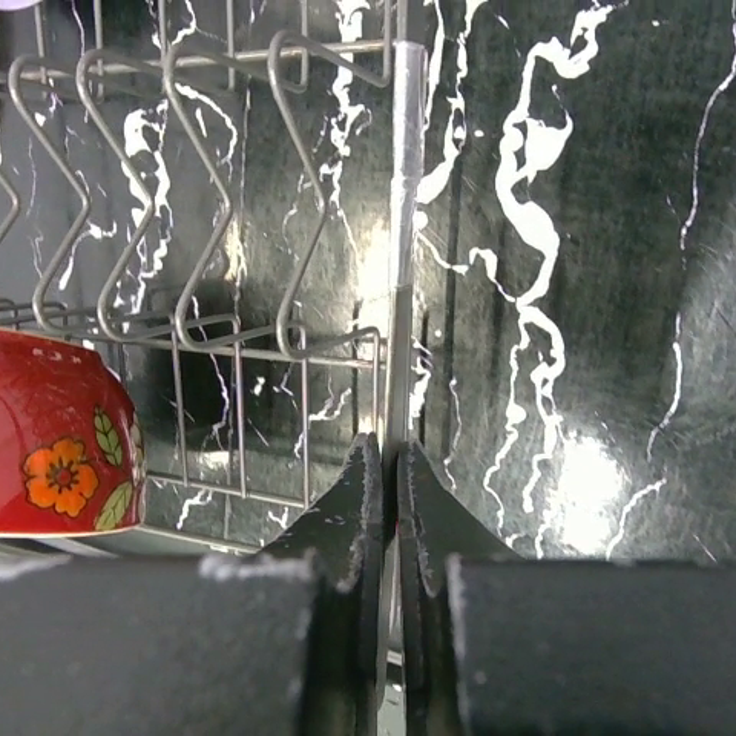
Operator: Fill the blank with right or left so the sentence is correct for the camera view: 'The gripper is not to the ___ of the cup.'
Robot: Left
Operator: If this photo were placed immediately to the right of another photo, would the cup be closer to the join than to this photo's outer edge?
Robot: Yes
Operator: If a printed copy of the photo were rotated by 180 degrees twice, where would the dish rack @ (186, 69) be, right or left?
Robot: Left
